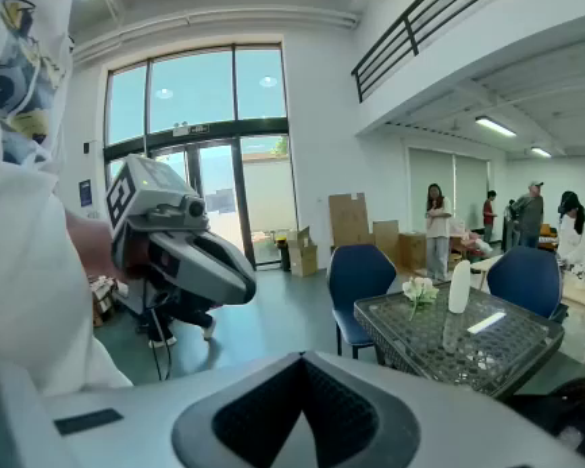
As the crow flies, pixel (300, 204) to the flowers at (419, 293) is ten feet.
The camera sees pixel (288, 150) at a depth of twelve feet.
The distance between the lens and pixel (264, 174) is twelve feet.
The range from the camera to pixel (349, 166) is twelve feet.
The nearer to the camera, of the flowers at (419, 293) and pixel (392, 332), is pixel (392, 332).
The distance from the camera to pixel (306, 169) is twelve feet.
